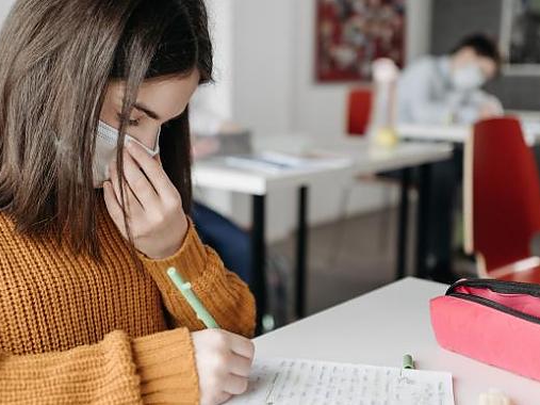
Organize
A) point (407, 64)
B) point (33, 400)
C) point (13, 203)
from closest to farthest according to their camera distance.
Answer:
point (33, 400) → point (13, 203) → point (407, 64)

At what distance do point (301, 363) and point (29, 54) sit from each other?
0.47 m

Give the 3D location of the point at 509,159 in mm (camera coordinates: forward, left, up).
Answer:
(2204, -654, 118)

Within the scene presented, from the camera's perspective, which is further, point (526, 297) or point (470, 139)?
point (470, 139)

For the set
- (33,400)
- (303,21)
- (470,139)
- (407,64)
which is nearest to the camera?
(33,400)

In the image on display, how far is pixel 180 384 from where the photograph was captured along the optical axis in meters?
0.77

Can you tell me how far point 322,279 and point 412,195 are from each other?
77.0 inches

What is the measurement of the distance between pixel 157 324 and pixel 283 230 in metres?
3.54

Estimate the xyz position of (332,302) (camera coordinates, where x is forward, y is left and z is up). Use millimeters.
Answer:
(3281, -259, -412)

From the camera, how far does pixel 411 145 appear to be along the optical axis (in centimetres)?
299

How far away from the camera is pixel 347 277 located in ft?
12.1

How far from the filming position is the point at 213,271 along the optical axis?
1015mm

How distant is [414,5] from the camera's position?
18.0 feet

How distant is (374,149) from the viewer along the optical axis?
110 inches

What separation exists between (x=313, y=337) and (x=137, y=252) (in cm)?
25

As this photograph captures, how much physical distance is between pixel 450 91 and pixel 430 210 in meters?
0.84

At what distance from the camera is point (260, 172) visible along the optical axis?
2.20 metres

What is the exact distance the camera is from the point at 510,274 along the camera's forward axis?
2.10 meters

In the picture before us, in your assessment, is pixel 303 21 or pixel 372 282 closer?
pixel 372 282

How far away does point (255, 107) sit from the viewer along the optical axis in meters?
4.22

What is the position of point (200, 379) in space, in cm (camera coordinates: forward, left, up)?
(78, 7, -18)

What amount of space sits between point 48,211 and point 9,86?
151mm
